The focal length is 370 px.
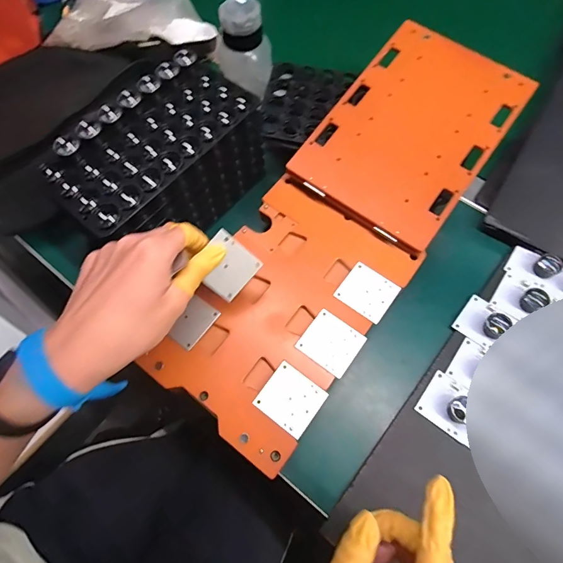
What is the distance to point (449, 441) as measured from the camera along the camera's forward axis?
32.7cm

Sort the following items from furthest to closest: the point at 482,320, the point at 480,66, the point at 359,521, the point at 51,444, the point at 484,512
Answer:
the point at 51,444, the point at 480,66, the point at 482,320, the point at 484,512, the point at 359,521

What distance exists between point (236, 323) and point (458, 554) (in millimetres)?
268

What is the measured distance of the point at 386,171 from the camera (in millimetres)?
378

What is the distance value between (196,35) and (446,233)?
0.42m

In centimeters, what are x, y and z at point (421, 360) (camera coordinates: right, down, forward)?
(13.3, 7.5, 35.5)

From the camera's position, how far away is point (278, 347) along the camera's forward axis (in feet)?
1.09

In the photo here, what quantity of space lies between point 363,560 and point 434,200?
0.30 metres

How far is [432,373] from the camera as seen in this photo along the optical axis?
34.8 centimetres

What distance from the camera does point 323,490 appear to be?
0.31 metres

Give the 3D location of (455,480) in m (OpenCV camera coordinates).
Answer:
(0.150, 0.171, 0.322)

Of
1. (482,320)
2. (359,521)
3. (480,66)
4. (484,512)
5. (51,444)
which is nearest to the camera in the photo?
(359,521)

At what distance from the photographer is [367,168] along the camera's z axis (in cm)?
38.1

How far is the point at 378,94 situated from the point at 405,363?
283 mm

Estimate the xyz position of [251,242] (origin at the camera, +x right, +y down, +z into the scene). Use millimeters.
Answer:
(-30, -39, 373)

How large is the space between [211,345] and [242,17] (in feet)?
1.11

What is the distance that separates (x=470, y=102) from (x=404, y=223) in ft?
0.52

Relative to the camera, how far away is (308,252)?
37.1cm

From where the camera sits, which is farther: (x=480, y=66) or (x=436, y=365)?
(x=480, y=66)

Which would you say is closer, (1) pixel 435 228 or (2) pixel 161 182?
(2) pixel 161 182

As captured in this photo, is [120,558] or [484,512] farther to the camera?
[120,558]

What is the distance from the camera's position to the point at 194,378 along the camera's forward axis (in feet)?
1.06

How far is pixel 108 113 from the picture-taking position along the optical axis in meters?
0.33
